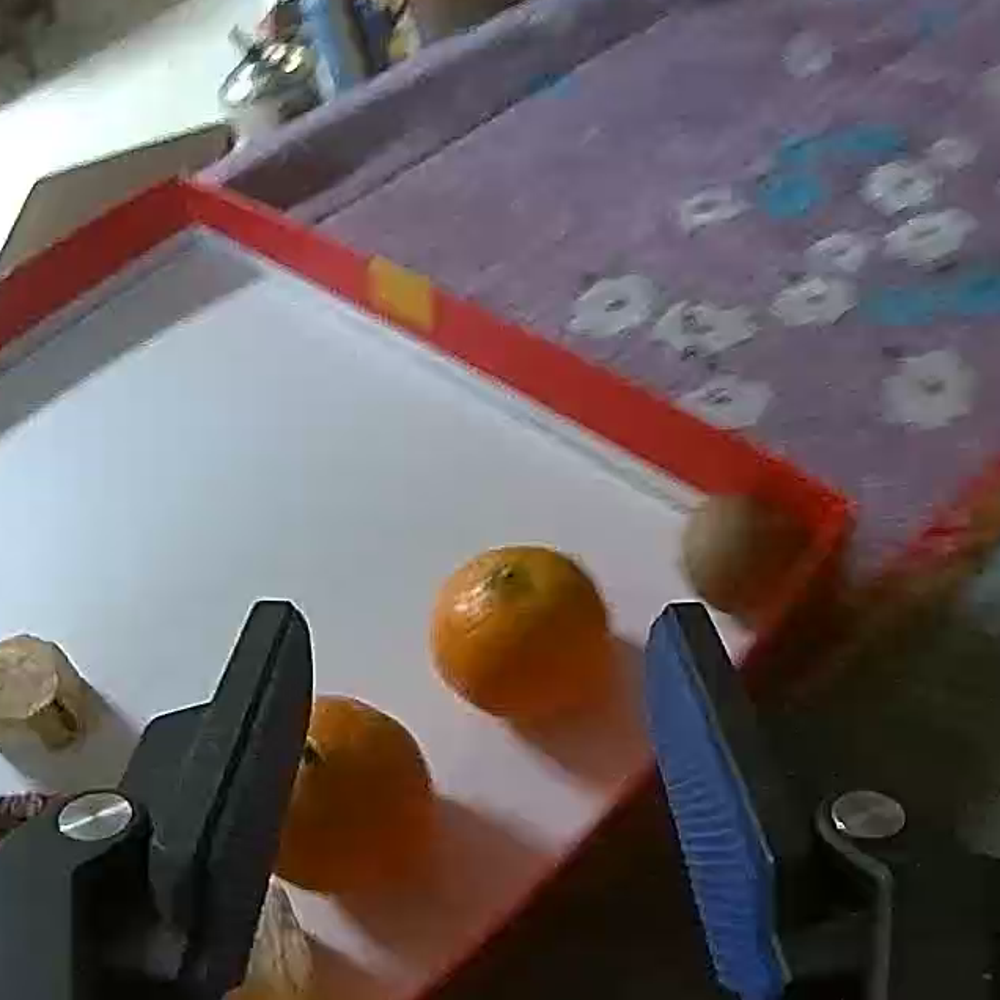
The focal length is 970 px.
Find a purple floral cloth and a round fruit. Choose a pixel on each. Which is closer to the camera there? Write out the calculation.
Purple floral cloth: pixel (860, 181), depth ≈ 28.6 cm
Round fruit: pixel (519, 634), depth ≈ 16.5 cm
Depths: 16.5 < 28.6
Closer to the camera: round fruit
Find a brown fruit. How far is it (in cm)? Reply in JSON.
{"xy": [738, 543], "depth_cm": 17.8}
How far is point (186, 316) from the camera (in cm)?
30.2
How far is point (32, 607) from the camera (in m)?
0.222
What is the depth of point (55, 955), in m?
0.057
